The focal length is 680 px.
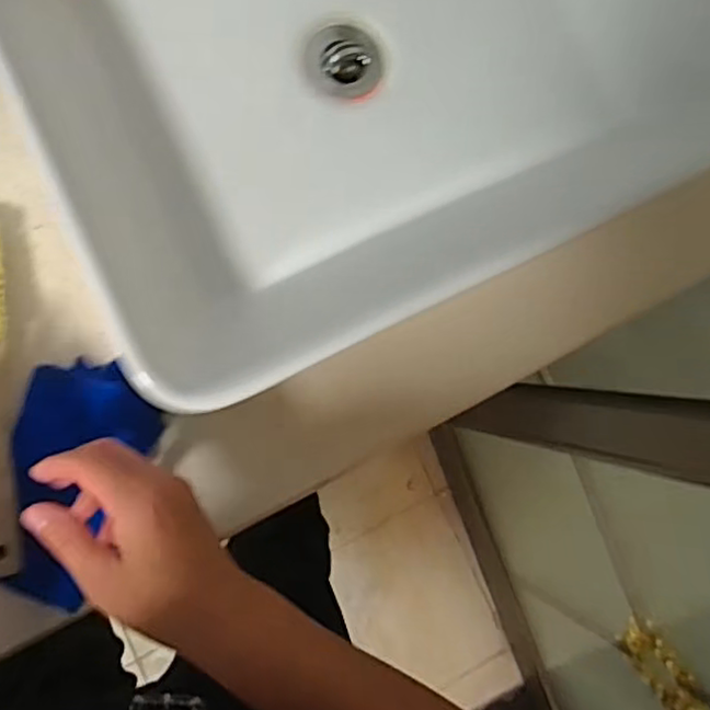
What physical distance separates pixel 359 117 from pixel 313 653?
0.36 m

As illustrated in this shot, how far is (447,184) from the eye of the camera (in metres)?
0.51

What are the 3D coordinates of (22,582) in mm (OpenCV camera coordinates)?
(-218, 146, 441)

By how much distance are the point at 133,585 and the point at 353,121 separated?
13.89 inches

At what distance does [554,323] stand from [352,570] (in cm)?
88.9

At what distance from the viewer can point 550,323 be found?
545mm

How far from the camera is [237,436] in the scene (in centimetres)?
49.2

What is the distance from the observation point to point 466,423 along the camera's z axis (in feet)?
4.10

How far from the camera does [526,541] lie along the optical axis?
118.8 cm

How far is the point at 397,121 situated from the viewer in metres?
0.51

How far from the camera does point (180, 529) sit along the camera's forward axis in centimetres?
36.1

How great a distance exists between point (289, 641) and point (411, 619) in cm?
107.3

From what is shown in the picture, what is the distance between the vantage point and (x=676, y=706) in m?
0.97

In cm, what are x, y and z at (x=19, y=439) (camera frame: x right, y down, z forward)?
(-22.4, 5.6, 43.5)

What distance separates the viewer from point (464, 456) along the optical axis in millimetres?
1288

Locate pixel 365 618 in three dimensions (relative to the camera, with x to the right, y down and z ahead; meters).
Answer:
(0.003, 0.465, 1.353)

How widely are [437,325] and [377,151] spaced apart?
13.8 centimetres

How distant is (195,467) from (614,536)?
2.262 ft
